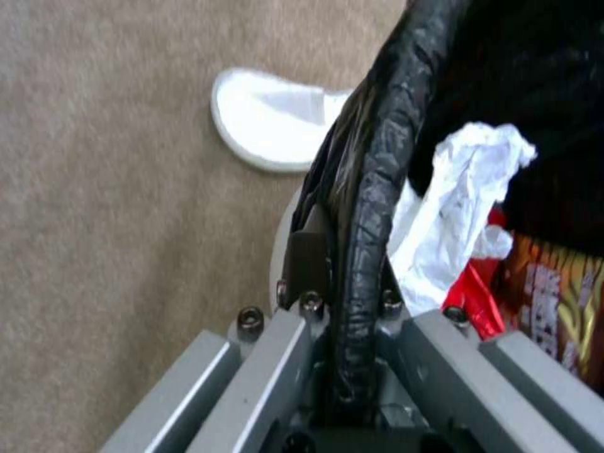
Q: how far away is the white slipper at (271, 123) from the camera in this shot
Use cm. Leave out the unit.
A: 38.6
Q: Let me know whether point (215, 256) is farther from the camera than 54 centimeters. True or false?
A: false
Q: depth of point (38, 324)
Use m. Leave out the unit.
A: 0.273
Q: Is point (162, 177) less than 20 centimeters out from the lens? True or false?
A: false
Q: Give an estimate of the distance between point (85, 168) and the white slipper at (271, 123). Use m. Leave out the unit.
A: 0.206
